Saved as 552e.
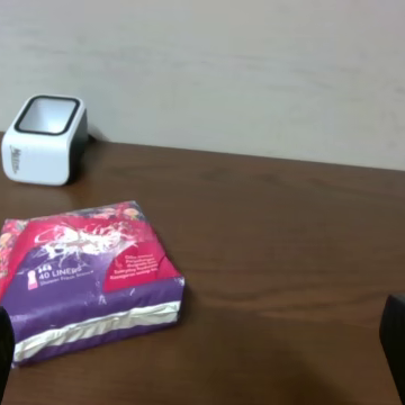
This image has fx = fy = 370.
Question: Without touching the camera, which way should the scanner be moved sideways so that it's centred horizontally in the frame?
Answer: right

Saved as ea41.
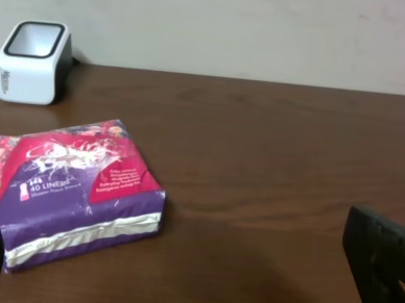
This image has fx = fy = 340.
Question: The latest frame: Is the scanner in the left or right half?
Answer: left

